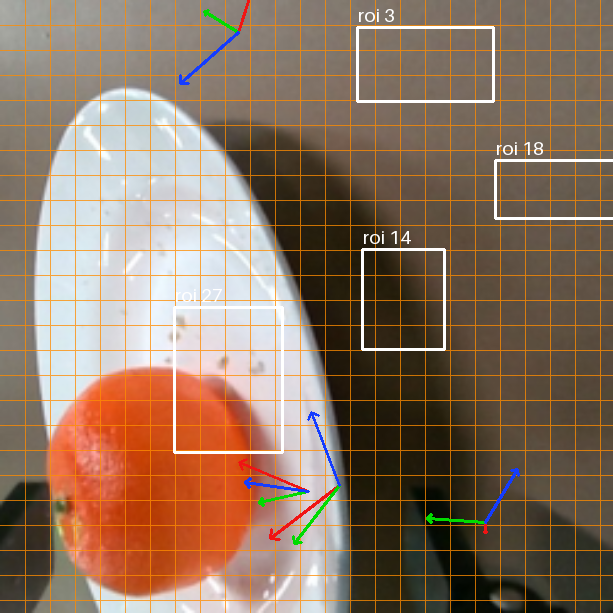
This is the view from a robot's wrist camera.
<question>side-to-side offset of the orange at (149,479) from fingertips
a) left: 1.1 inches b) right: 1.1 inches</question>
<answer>a</answer>
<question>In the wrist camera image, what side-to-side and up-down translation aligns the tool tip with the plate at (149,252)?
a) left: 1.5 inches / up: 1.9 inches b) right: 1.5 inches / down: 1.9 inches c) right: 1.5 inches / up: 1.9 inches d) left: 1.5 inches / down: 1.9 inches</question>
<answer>a</answer>
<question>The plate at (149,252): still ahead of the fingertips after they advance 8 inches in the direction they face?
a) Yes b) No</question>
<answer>b</answer>
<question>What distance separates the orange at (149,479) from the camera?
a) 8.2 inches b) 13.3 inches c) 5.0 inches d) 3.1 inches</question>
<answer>a</answer>
